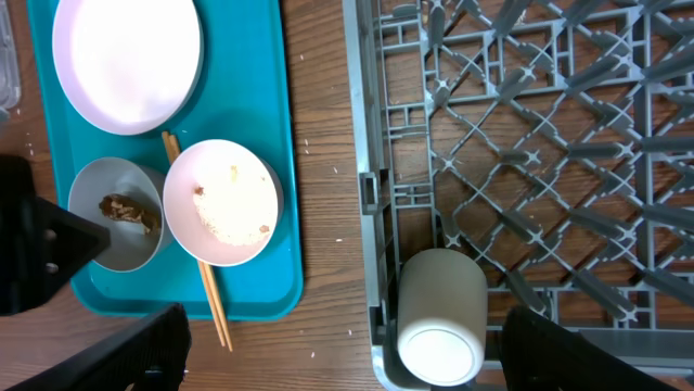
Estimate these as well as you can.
**Looking at the image, how far left or right of the fingertips is the teal tray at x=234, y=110 in cm? Use signs: + is right.**
-11.6

**Fingertips: closer than 60 cm to the pink bowl at x=213, y=155? Yes or no?**
yes

**How far does the arm still need to advance before the fingertips are even with the teal tray in cm?**
29.5

